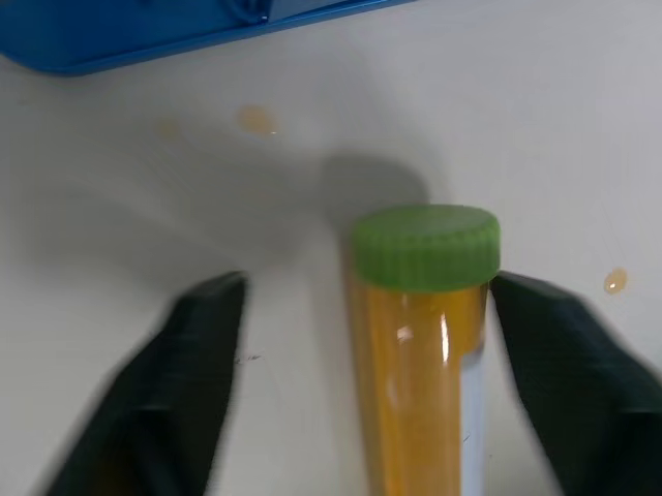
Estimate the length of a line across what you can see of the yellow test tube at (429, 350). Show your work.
Actual size ≈ 3.4 cm
Endpoints: (355, 350), (481, 350)
Apparent size = 481 − 355 = 126 px
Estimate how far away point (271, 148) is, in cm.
9.8
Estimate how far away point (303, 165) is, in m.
0.100
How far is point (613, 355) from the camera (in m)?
0.065
